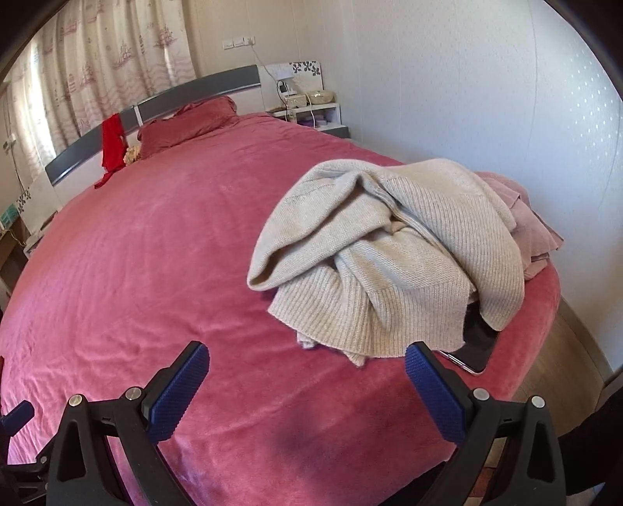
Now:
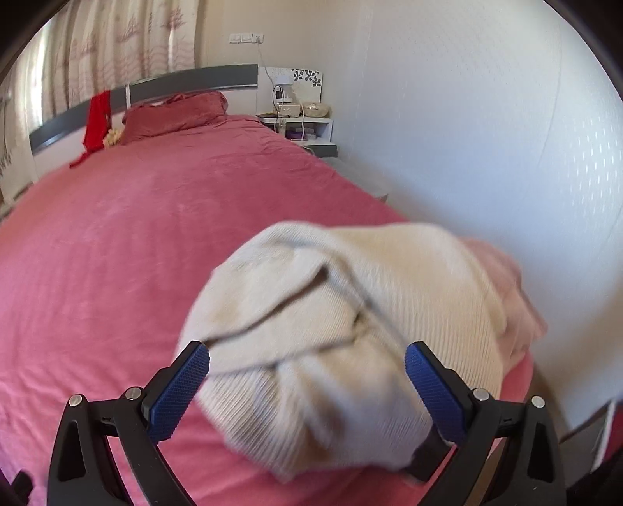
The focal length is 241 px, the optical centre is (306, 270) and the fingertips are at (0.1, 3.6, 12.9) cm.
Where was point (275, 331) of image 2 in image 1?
[330, 231]
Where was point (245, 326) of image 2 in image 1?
[307, 233]
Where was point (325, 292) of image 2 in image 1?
[363, 198]
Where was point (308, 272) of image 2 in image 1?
[348, 184]
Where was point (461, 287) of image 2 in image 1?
[470, 193]
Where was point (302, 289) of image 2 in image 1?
[346, 198]
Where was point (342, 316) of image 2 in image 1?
[380, 210]
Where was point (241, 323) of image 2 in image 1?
[304, 231]
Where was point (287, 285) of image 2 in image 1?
[335, 196]
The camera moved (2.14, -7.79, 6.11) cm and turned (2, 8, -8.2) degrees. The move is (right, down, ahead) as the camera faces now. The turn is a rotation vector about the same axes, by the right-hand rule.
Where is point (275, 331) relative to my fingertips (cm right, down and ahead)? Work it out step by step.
Same point in image 1: (330, 231)
Lens distortion: small
With the camera's turn undone = (330, 231) rotated by (-2, -8, 8.2) degrees = (301, 241)
Shift in y = 241 - 331 = -90 px
Pixels from centre = 241 - 270 = -29 px
Depth = (focal length × move down - pixels from centre × move ahead) / shift = (241 × (-7.79) - (-29) × 6.11) / (-90) = (-1877.39 - (-177.19)) / (-90) = -1700.2 / (-90) = 18.9 cm
Right of the camera = (x - centre x) × depth / focal length = (275 - 306) × 18.9 / 241 = -2.4 cm
Down from the camera = (y - centre y) × depth / focal length = (331 - 270) × 18.9 / 241 = 4.8 cm
Offset = (right, down, depth) - fingertips = (-2.4, 4.8, 18.9) - (0.1, 3.6, 12.9) = (-2.5, 1.2, 6.0) cm
Between the fingers? no
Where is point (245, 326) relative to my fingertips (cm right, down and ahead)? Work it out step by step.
Same point in image 1: (307, 233)
Lens distortion: small
With the camera's turn undone = (307, 233) rotated by (-2, -8, 8.2) degrees = (278, 239)
Shift in y = 239 - 326 = -87 px
Pixels from centre = 239 - 270 = -31 px
Depth = (focal length × move down - pixels from centre × move ahead) / shift = (241 × (-7.79) - (-31) × 6.11) / (-87) = (-1877.39 - (-189.41)) / (-87) = -1687.98 / (-87) = 19.4 cm
Right of the camera ≈ -5.1 cm
Down from the camera ≈ 4.7 cm
Offset = (right, down, depth) - fingertips = (-5.1, 4.7, 19.4) - (0.1, 3.6, 12.9) = (-5.2, 1.1, 6.5) cm
Between the fingers? no
